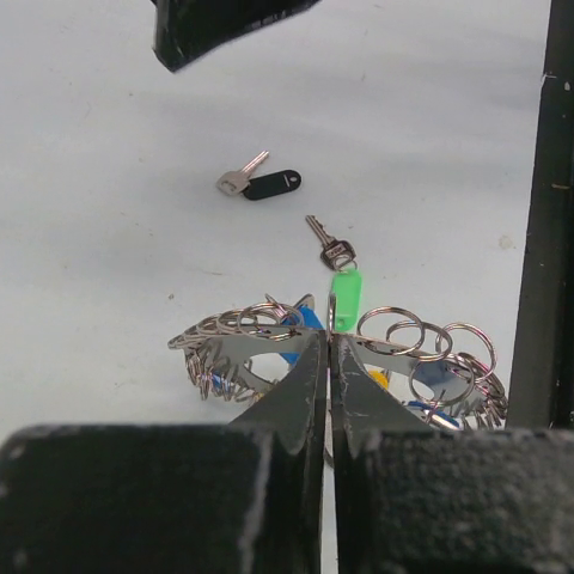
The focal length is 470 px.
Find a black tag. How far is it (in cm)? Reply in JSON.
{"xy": [275, 184], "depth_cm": 37.7}
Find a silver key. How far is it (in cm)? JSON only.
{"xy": [232, 182], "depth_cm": 37.8}
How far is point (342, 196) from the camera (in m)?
0.377
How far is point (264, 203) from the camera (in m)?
0.373
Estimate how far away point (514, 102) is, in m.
0.424
